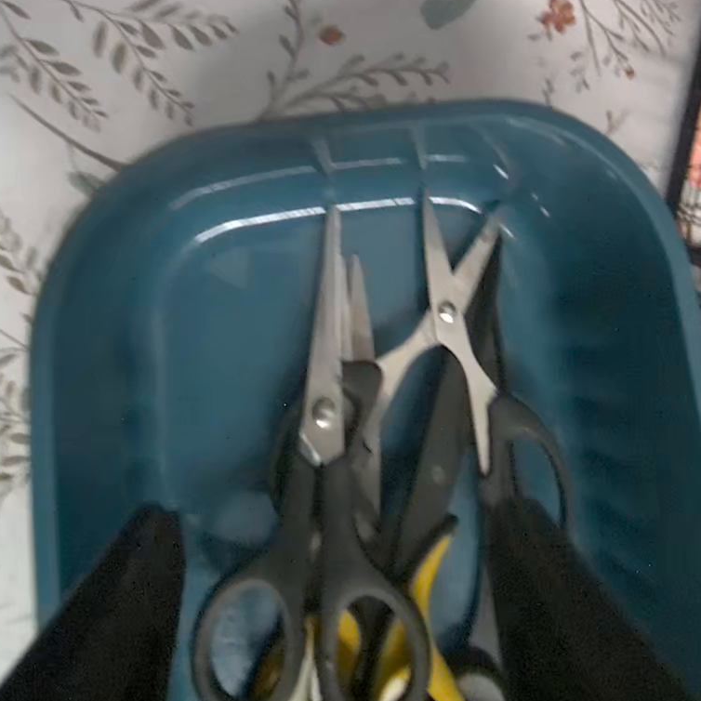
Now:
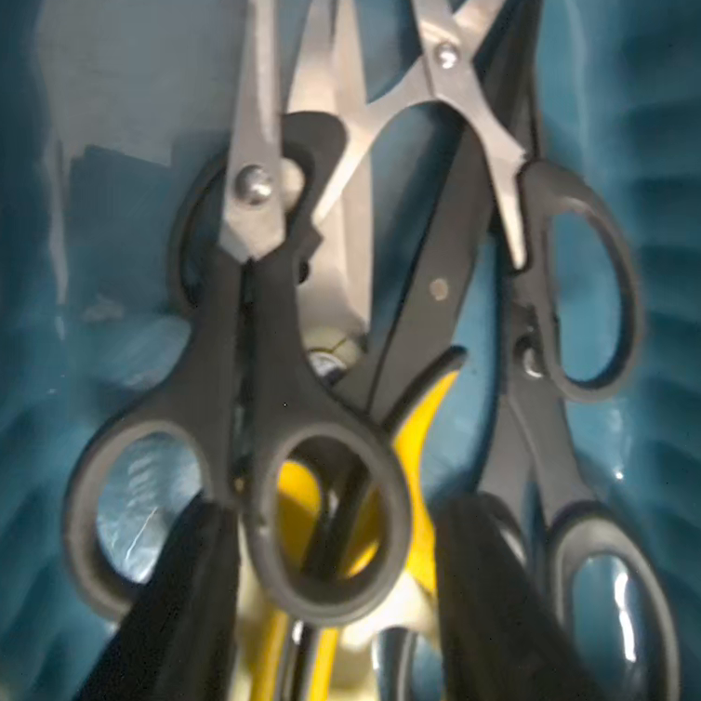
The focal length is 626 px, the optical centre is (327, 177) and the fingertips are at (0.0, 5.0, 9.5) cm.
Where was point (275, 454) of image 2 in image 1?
[337, 609]
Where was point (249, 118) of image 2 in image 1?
[321, 366]
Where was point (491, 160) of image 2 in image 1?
[471, 391]
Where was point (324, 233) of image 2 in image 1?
[369, 446]
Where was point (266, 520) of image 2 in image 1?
[330, 657]
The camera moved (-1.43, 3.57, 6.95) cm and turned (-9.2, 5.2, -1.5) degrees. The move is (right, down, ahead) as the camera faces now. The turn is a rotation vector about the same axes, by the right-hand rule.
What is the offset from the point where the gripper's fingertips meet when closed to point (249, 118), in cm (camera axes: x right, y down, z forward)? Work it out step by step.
In image 1: (321, 366)
Lens distortion: small, but non-square pixels can throw off triangulation
Depth by eye ≈ 12.7 cm
Right of the camera = (x - centre x) * depth / focal length = (249 - 327) * 12.7 / 626 = -1.6 cm
Down from the camera = (y - centre y) * depth / focal length = (118 - 177) * 12.7 / 626 = -1.2 cm
Offset = (right, down, depth) - fingertips = (-1.6, -1.2, 12.7) - (0.0, 5.0, 9.5) = (-1.6, -6.2, 3.2) cm
Would closing now pinch that exact spot? no
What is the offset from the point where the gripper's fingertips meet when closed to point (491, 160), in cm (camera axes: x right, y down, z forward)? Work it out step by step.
In image 1: (471, 391)
Lens distortion: small, but non-square pixels can throw off triangulation
Depth by eye ≈ 14.2 cm
Right of the camera = (x - centre x) * depth / focal length = (491 - 327) * 14.2 / 626 = 3.7 cm
Down from the camera = (y - centre y) * depth / focal length = (160 - 177) * 14.2 / 626 = -0.4 cm
Offset = (right, down, depth) - fingertips = (3.7, -0.4, 14.2) - (0.0, 5.0, 9.5) = (3.7, -5.4, 4.7) cm
Would closing now pinch that exact spot? no
